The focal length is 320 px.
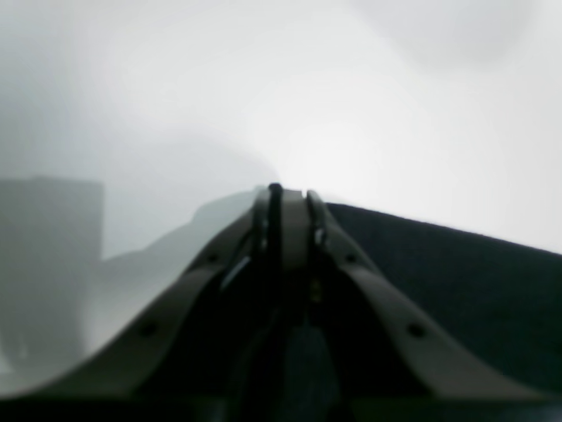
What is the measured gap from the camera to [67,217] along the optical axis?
0.115 meters

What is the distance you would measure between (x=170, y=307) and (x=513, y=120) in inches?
6.02

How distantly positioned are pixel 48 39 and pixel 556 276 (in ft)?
0.761

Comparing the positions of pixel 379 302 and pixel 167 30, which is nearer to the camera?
pixel 379 302

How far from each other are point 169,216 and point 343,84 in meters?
0.083

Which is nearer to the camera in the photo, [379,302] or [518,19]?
[379,302]

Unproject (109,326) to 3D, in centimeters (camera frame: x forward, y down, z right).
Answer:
(11.8, 4.3, -6.4)

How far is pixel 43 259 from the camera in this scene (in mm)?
114

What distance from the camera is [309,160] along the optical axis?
4.87 inches

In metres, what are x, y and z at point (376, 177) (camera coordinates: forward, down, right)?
(0.128, -0.014, 0.038)

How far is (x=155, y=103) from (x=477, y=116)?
12.9 centimetres

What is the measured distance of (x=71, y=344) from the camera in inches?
4.58

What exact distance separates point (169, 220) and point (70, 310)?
0.048m

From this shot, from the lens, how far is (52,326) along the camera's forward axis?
0.378 feet

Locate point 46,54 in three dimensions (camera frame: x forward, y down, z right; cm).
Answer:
(10.9, -5.3, -8.0)

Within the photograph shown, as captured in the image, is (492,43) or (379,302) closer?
(379,302)

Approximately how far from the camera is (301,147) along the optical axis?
12.3cm

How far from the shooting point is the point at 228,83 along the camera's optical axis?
4.63 inches

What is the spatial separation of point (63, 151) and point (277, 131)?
7.6 cm

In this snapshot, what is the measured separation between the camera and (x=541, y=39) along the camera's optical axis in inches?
5.36

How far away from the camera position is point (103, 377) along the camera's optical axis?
5.2 cm
